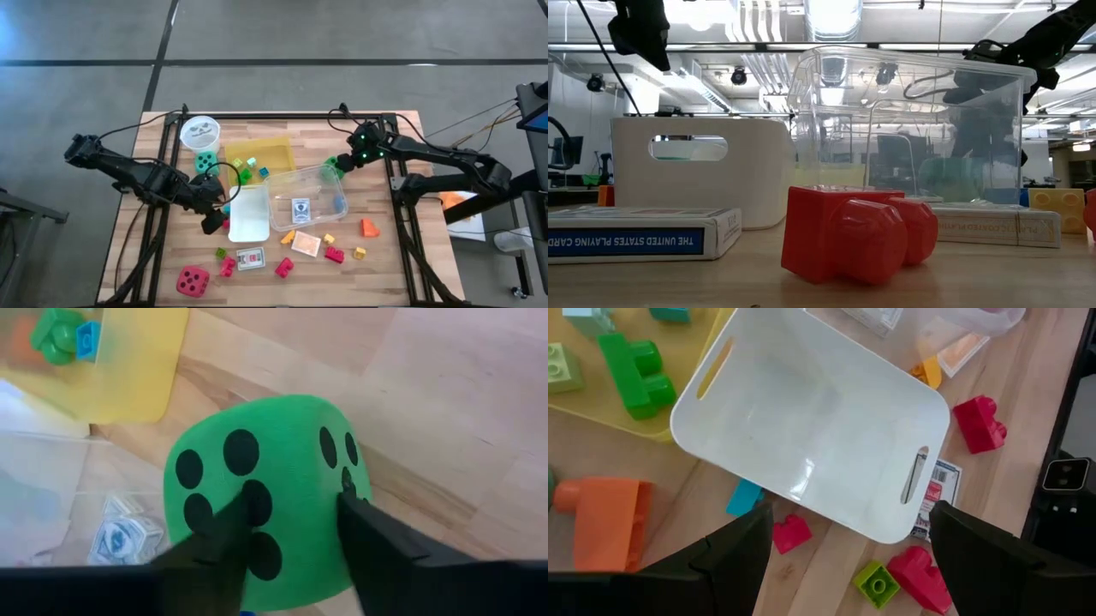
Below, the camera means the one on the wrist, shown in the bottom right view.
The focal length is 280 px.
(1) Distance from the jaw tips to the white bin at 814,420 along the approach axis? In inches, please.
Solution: 7.6
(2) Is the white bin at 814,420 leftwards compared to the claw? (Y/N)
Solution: Y
